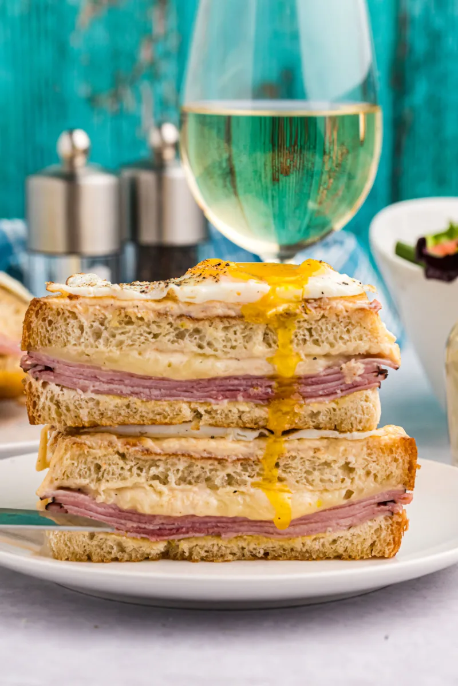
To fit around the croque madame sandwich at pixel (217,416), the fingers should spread 127 millimetres.
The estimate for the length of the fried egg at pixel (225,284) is 105 millimetres.
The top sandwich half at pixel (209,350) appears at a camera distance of 488 millimetres.
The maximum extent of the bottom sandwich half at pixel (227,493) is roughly 121 millimetres.
